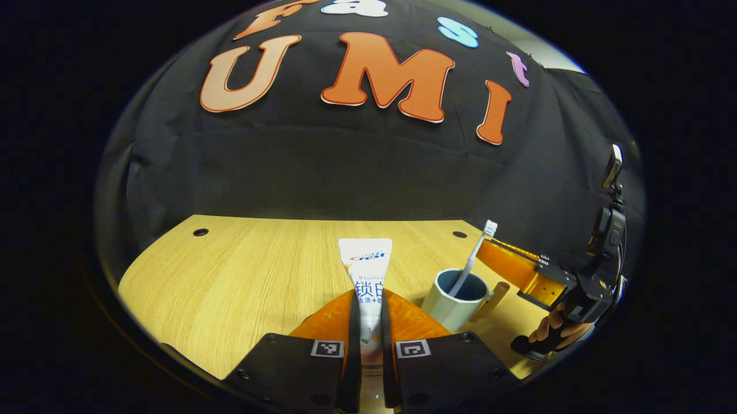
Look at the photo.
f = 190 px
the depth at the spot at 463,104? Reply in plain English.
Somewhere near 480 mm.
How far away does the spot at 216,163 sit from the point where this was shot? Reply in plain English.
Looks like 403 mm.
Could you estimate how far the spot at 366,121 is from the camera? Reply in plain English.
Somewhere near 464 mm.
The spot at 480,194 further away than the spot at 276,256? Answer yes or no.
Yes
How far is the spot at 458,207 from the spot at 366,121? Reply in plain English.
549 mm or so.
depth from camera for the spot at 314,94
Reply in plain English.
The depth is 382 mm.
